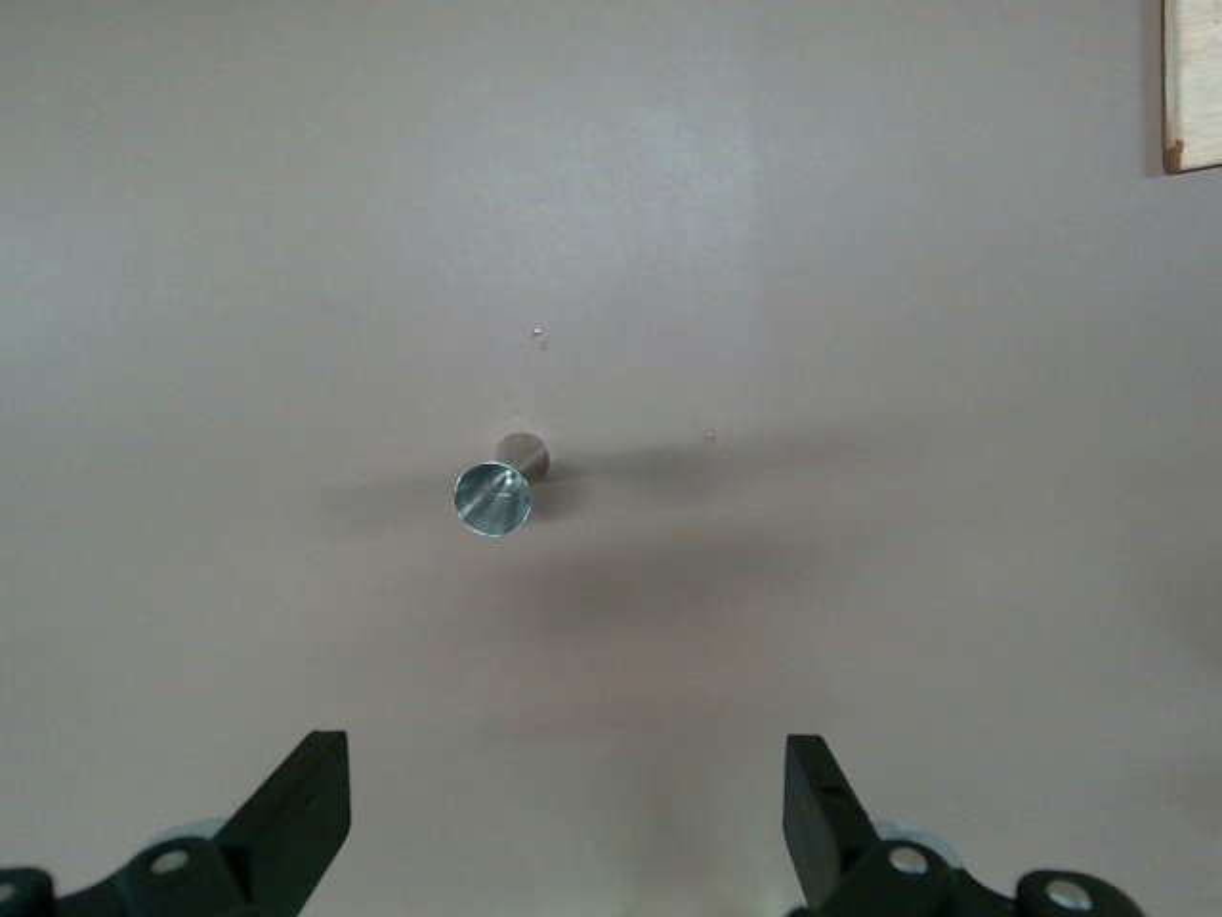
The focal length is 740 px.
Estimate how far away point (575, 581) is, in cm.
58.9
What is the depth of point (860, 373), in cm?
54.4
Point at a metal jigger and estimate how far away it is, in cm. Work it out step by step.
Location: (493, 491)
Edge pixels: (485, 462), (529, 513)
Apparent size = sqrt((529 - 485)**2 + (513 - 462)**2) = 67 px
Actual size ~ 4.1 cm
Depth = focal length * actual size / apparent size = 740 * 4.1 / 67 = 45.3 cm
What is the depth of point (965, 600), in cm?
57.8
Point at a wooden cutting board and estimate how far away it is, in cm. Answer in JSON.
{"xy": [1190, 56], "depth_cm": 47.6}
